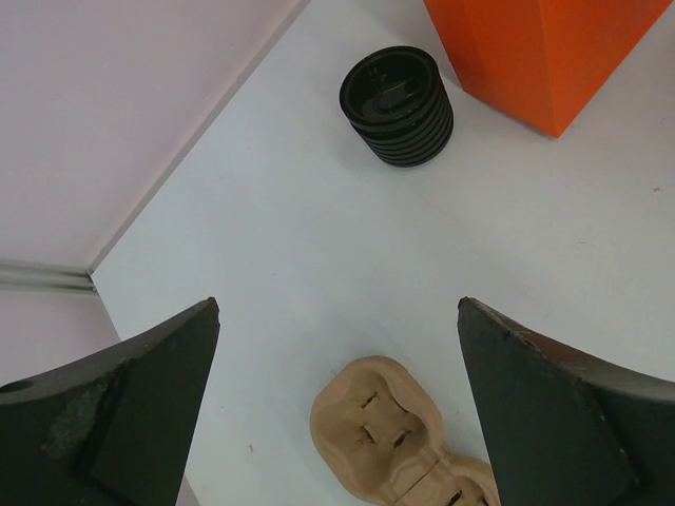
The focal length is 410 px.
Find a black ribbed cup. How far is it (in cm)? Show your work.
Location: (394, 102)
Edges: (370, 56), (433, 157)
Size in pixels = √((433 − 370)² + (157 − 56)²) = 119 px
Actual size ≈ 11.3 cm
Distance from the camera = focal length × actual size ÷ size in pixels = 410 × 11.3 ÷ 119 = 38.9 cm
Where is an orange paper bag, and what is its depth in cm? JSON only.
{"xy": [535, 58], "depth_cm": 28.5}
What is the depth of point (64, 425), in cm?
6.7
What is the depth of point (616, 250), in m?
0.344
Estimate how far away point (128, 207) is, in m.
0.624
